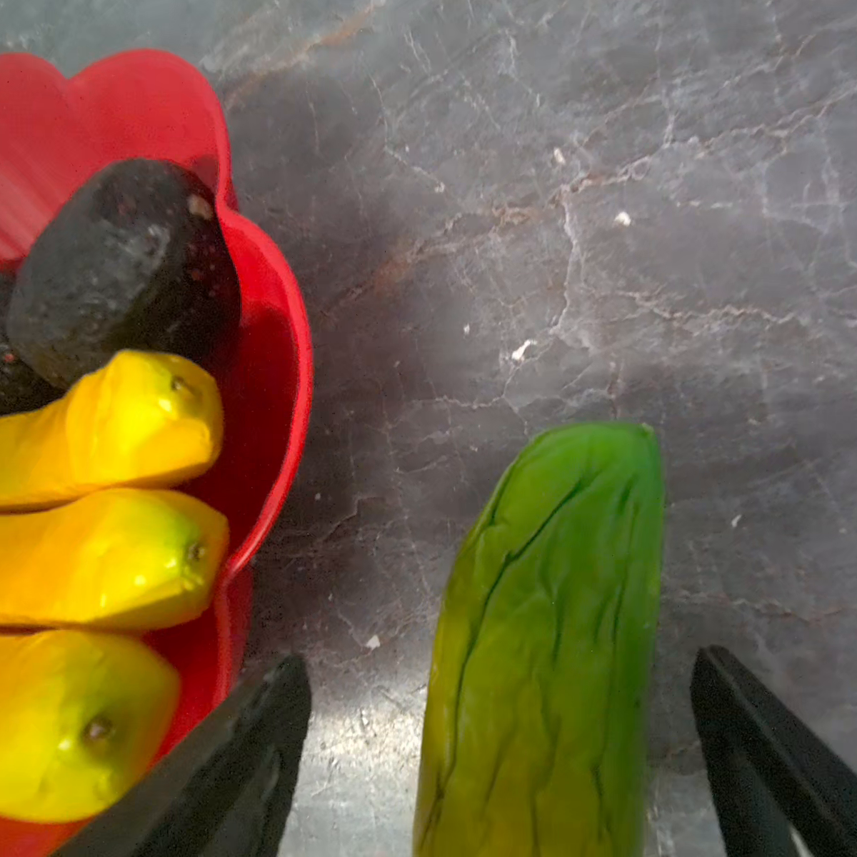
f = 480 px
A rangefinder aimed at the avocado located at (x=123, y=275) accidentally measured the green fruit located at (x=533, y=733) instead. Is the resulting reading for the avocado too low or too high? too low
With a horizontal ruler's zero at the left edge of the photo, which has the smaller reading, the avocado or the green fruit located at (x=533, y=733)? the avocado
Sweeping the avocado away from the green fruit located at (x=533, y=733) means moving it which way in the image, right or left? left
If this picture were rotated 90 degrees clockwise, which of the avocado or the green fruit located at (x=533, y=733) would be further left? the green fruit
If someone accidentally deleted half the image and the part of the red flower-shaped fruit bowl located at (x=19, y=132) vanished, which half went, left or right? left
If you stood opposite the camera facing the lens, which side is the red flower-shaped fruit bowl located at (x=19, y=132) on, left or right? right
